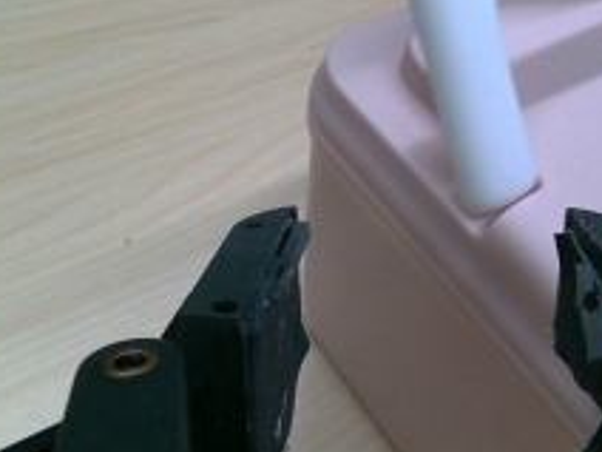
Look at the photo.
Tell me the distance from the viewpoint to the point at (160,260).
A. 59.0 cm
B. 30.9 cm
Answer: B
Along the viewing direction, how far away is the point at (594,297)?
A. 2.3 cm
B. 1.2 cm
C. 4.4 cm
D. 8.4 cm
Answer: D
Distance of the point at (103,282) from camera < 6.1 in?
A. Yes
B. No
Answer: B
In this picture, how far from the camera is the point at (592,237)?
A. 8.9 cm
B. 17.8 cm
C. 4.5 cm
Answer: A
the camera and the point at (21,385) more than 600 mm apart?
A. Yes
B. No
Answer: B
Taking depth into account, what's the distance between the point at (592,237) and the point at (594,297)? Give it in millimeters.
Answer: 10 mm
